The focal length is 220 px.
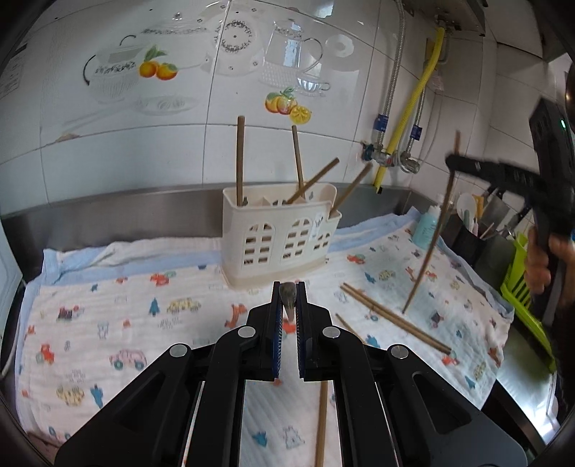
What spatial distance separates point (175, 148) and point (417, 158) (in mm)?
699

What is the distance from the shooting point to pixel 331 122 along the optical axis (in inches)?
16.75

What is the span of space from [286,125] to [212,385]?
1.374 feet

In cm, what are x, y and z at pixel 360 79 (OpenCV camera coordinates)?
(15.8, -34.1, 39.0)

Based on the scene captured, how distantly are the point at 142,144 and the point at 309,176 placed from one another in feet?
1.126

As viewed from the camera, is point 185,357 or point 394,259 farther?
point 394,259

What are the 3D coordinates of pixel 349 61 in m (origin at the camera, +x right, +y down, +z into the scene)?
(0.126, -0.363, 0.355)

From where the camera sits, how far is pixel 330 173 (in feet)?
1.639

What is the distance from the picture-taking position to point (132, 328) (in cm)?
21.7

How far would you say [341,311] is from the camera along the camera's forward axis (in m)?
0.324

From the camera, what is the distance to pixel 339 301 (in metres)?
0.345

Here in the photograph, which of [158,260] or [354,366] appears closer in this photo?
[354,366]

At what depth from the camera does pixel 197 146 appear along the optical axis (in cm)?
33.3

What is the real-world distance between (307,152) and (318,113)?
0.086 meters

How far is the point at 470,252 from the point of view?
48.7cm

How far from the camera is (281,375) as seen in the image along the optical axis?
8.71 inches

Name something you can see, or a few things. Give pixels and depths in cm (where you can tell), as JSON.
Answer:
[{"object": "printed cloth", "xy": [107, 323]}, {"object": "cream utensil holder", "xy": [281, 236], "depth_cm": 31.0}]

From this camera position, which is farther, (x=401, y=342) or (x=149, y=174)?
(x=149, y=174)
